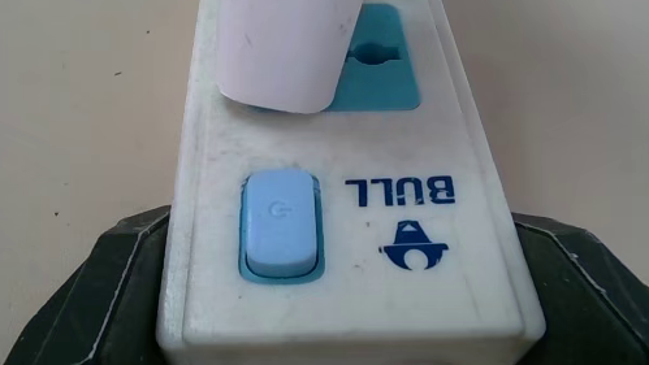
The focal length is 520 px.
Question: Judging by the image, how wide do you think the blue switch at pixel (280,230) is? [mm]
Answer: 11

